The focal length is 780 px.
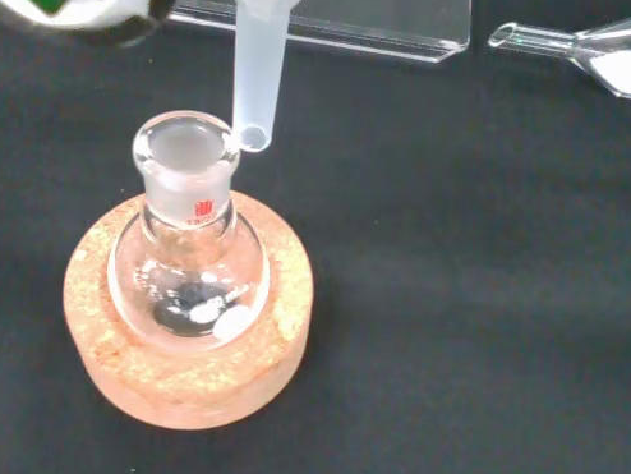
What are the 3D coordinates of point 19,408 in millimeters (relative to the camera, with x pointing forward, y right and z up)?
(250, -95, -55)

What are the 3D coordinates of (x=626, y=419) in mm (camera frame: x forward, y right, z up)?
(268, 106, -63)

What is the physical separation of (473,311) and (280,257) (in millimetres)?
79

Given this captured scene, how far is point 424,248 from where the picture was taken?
30.0cm

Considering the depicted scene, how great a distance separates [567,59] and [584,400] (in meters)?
0.166

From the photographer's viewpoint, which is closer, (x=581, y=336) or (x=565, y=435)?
(x=565, y=435)

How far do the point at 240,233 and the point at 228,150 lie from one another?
0.040 meters

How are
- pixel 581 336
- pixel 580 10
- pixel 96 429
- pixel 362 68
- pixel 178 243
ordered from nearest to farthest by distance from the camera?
1. pixel 178 243
2. pixel 96 429
3. pixel 581 336
4. pixel 362 68
5. pixel 580 10

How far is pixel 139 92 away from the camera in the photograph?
331 millimetres

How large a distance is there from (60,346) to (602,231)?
210 millimetres

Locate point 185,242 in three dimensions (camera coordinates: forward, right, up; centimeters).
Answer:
(21.9, -3.6, -0.1)

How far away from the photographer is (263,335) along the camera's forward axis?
23.9 centimetres

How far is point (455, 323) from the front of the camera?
11.13 inches

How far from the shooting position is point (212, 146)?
0.660 ft

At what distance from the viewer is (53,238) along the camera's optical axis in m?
0.286

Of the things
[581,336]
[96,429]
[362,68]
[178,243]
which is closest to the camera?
[178,243]

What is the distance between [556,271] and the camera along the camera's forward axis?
0.300 m

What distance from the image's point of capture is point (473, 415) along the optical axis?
26.3 centimetres

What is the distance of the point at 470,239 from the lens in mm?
304

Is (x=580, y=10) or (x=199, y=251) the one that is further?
(x=580, y=10)

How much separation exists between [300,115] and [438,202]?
70mm

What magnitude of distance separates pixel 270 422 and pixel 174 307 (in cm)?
5.3

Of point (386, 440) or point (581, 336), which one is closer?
point (386, 440)
